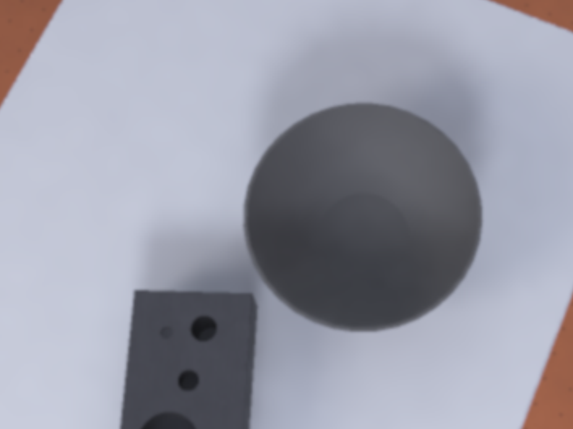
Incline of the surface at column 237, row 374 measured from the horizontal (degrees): 1°
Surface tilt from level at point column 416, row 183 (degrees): 43°
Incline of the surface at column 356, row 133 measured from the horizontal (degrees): 61°
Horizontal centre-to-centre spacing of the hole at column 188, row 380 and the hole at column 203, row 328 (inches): 1.6 inches
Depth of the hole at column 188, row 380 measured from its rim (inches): 0.8 inches
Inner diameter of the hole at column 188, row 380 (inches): 0.6 inches
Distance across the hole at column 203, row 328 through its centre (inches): 0.8 inches
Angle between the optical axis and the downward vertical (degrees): 18°
